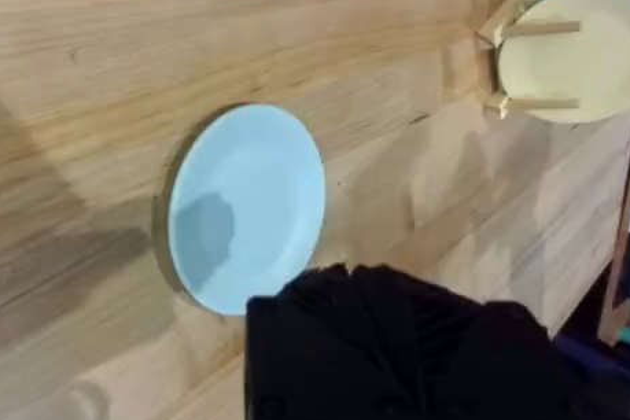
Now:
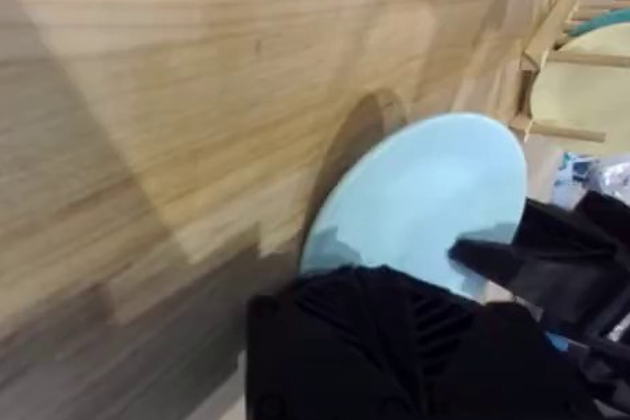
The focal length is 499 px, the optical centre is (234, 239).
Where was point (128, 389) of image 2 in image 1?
[0, 292]
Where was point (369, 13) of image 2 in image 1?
[200, 20]
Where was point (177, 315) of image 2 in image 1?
[38, 244]
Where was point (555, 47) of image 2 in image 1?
[510, 23]
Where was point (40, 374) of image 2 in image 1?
out of view
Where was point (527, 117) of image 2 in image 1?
[503, 94]
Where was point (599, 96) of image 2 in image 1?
[565, 63]
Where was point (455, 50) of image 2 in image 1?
[345, 39]
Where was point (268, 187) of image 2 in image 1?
[114, 155]
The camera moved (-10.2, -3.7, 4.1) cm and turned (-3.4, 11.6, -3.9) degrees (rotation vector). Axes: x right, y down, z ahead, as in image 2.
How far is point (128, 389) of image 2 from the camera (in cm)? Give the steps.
Match in image 1: (0, 292)
Lens distortion: small
With the camera's turn undone = (0, 292) rotated by (3.4, -11.6, 3.9) degrees = (-140, 245)
Parallax in x = -140 - 128 = -268 px
Pixels from centre = -140 - 234 = -374 px
Depth = (focal length × move right - pixels from centre × move ahead) / parallax = (499 × (-10.2) - (-374) × 4.1) / (-268) = (-5089.8 - (-1533.4)) / (-268) = -3556.4 / (-268) = 13.3 cm
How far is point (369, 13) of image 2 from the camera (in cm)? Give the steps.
Match in image 1: (200, 20)
Lens distortion: small
With the camera's turn undone = (200, 20) rotated by (3.4, -11.6, 3.9) degrees = (110, -30)
Parallax in x = 110 - 369 = -259 px
Pixels from centre = 110 - 234 = -124 px
Depth = (focal length × move right - pixels from centre × move ahead) / parallax = (499 × (-10.2) - (-124) × 4.1) / (-259) = (-5089.8 - (-508.4)) / (-259) = -4581.4 / (-259) = 17.7 cm
